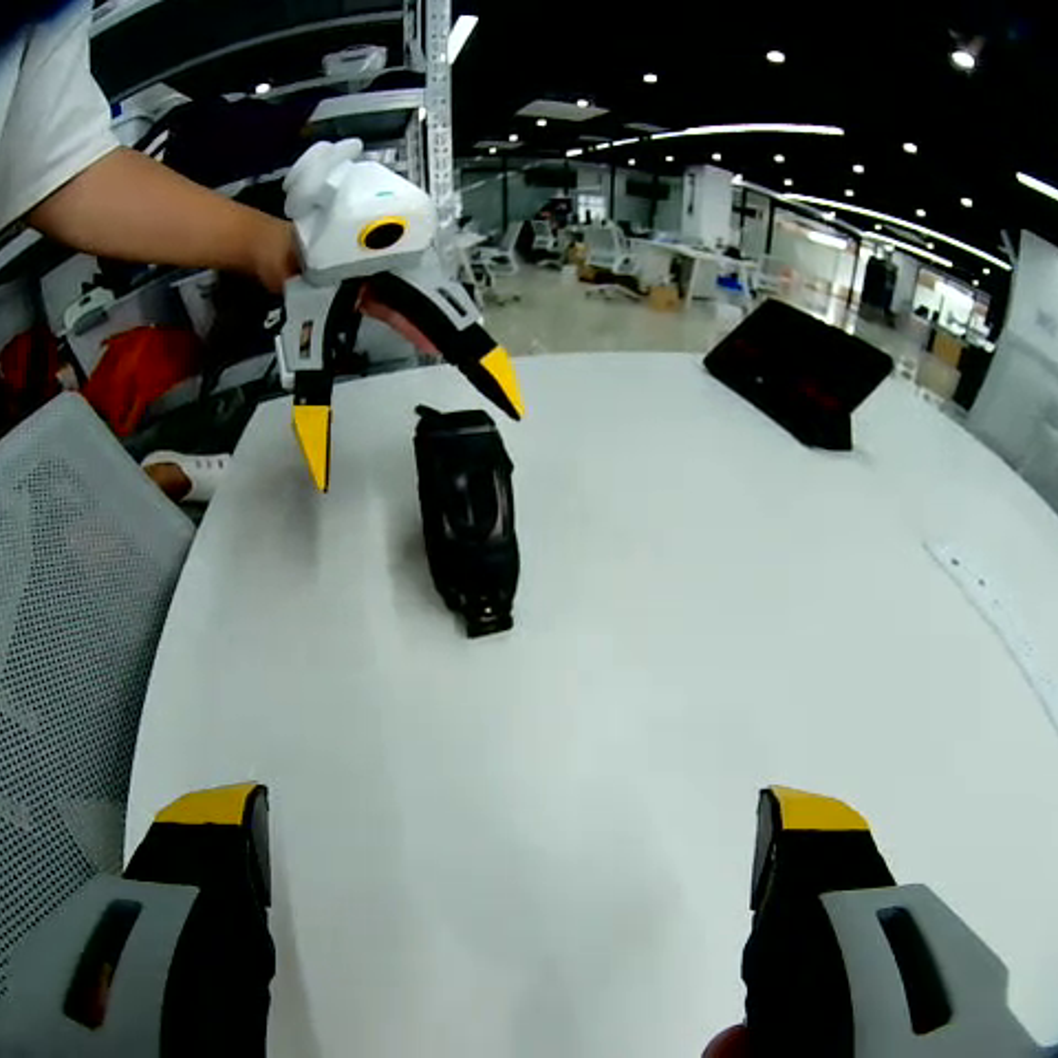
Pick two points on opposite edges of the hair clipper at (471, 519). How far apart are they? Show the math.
Real span ≈ 4.3 cm
Edge pixels: (424, 523), (514, 516)
Span in the image = √((514 - 424)² + (523 - 516)²) = 90 px
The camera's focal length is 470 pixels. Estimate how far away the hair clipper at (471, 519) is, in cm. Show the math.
Distance from the camera = focal length · real span / span in the image = 470 · 4.3 / 90 = 22.5 cm
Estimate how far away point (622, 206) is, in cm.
433.9
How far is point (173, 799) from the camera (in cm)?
15.3
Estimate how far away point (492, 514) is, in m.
0.21
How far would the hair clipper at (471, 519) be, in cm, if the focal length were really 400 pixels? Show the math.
Distance from the camera = focal length · real span / span in the image = 400 · 4.3 / 90 = 19.1 cm
